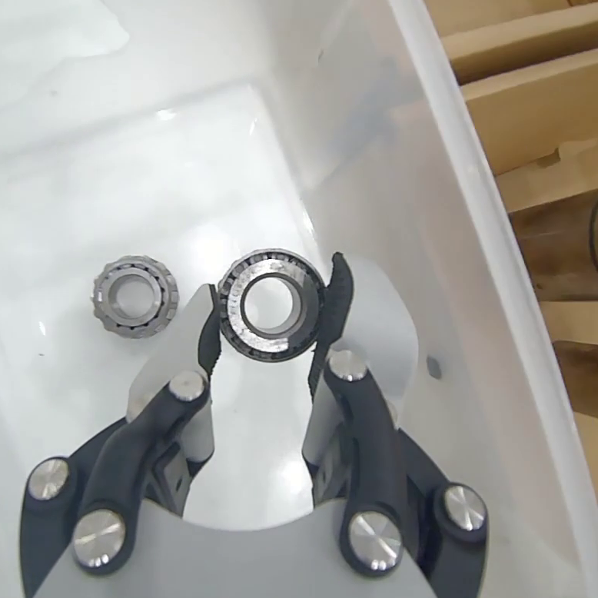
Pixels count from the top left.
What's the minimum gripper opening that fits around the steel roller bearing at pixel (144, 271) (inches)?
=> about 1.4 inches
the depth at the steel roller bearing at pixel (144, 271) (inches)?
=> about 6.4 inches
